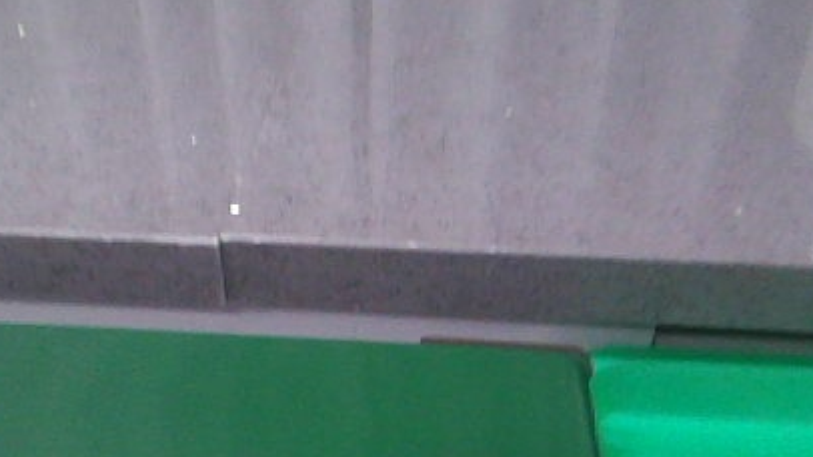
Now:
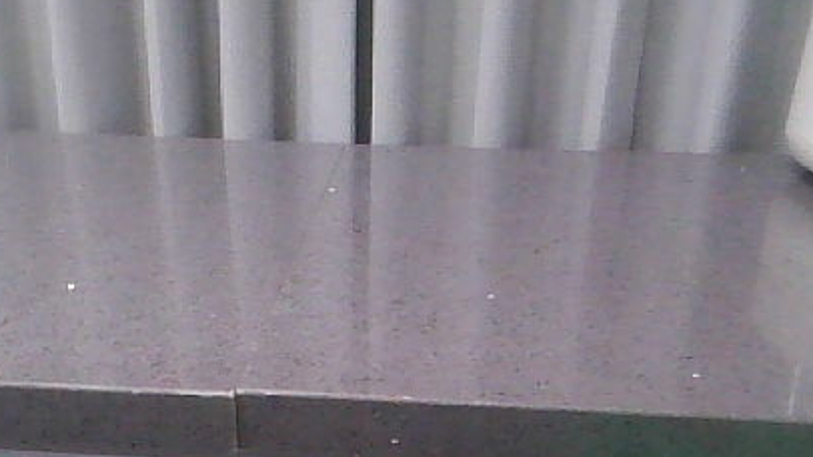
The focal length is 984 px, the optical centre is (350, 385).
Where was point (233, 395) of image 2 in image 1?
[217, 243]
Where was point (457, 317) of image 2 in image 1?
[470, 140]
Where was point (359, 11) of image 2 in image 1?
out of view
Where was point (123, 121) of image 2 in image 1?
out of view
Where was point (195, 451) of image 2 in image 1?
[179, 303]
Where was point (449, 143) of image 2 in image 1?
out of view
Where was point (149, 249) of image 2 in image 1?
[120, 54]
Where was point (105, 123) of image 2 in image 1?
out of view
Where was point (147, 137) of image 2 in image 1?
out of view
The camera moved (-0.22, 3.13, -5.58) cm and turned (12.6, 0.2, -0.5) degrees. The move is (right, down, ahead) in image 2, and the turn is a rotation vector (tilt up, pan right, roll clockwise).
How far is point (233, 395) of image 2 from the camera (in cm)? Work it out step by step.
In image 1: (217, 243)
Lens distortion: small
Corrected for the turn = (217, 243) rotated by (-12.6, -0.2, 0.5) degrees = (215, 459)
Parallax in y = 459 − 395 = 64 px
Pixels from centre = 459 − 385 = 74 px
Depth = (focal length × move down − pixels from centre × move ahead) ÷ parallax = (984 × 3.13 − 74 × (-5.58)) ÷ 64 = (3079.92 − (-412.92)) ÷ 64 = 3492.84 ÷ 64 = 54.6 cm
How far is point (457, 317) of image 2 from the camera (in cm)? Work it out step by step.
In image 1: (470, 140)
Lens distortion: small
Corrected for the turn = (470, 140) rotated by (-12.6, -0.2, 0.5) degrees = (464, 362)
Parallax in y = 362 − 317 = 45 px
Pixels from centre = 362 − 385 = -23 px
Depth = (focal length × move down − pixels from centre × move ahead) ÷ parallax = (984 × 3.13 − (-23) × (-5.58)) ÷ 45 = (3079.92 − 128.34) ÷ 45 = 2951.58 ÷ 45 = 65.6 cm
